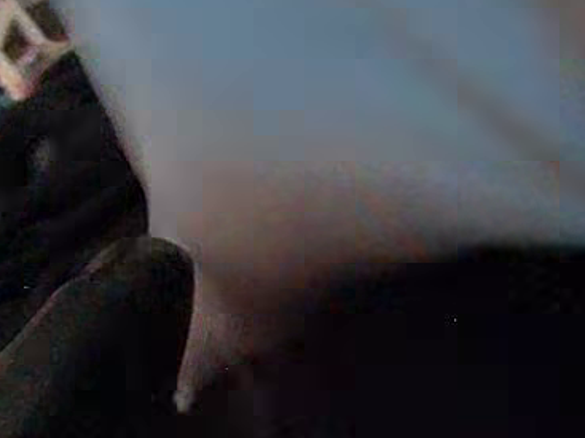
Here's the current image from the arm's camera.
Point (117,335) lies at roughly 2.9 in from the camera.
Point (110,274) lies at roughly 3.2 in from the camera.
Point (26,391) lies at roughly 2.5 in from the camera.
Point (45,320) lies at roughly 2.9 in from the camera.
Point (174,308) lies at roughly 3.5 in from the camera.
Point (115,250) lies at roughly 3.5 in from the camera.
